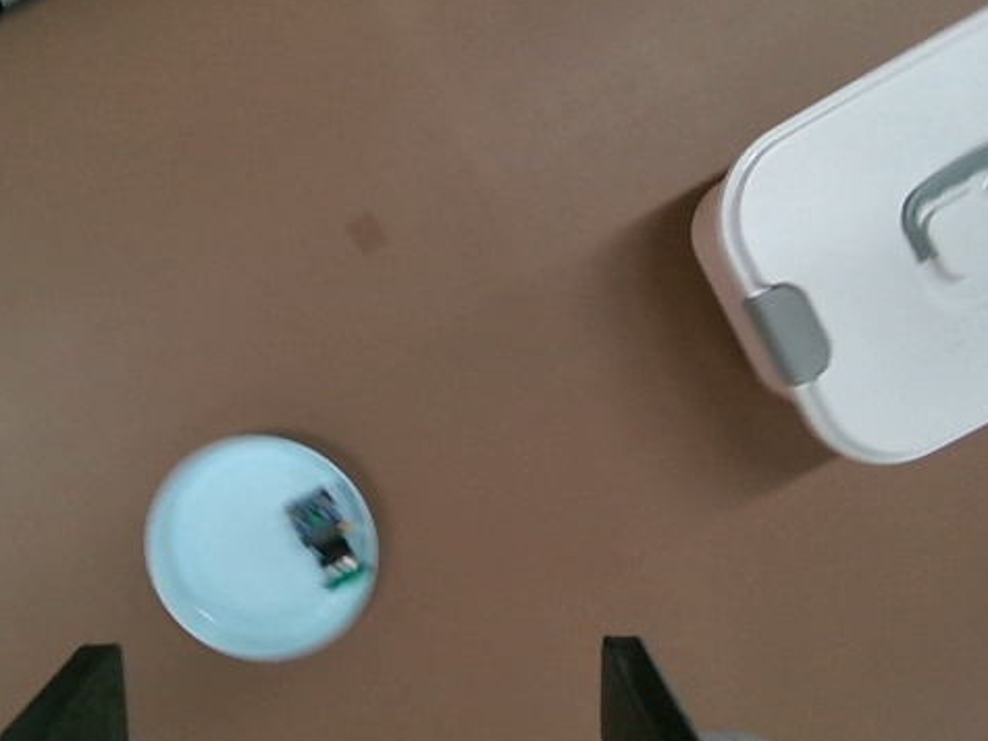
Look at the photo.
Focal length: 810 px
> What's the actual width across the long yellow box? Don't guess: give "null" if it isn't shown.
null
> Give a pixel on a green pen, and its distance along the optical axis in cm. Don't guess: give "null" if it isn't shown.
null
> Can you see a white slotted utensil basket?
no
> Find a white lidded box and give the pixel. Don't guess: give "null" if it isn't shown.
[912, 254]
